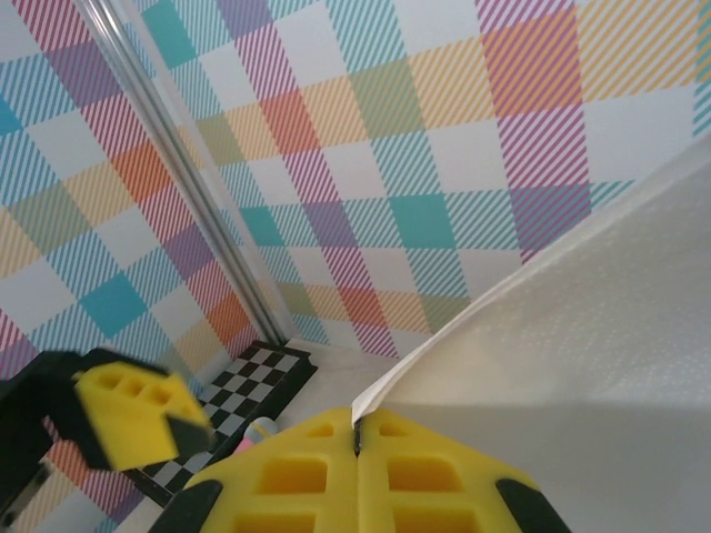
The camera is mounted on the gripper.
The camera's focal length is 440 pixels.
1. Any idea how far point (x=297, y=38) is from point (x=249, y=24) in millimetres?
82mm
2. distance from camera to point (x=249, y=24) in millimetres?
595mm
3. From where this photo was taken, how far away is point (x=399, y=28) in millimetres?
489mm
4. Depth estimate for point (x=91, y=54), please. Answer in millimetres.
712mm
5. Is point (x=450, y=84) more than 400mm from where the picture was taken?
yes
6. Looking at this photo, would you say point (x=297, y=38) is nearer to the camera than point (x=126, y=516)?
yes
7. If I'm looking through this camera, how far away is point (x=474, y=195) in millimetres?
559mm
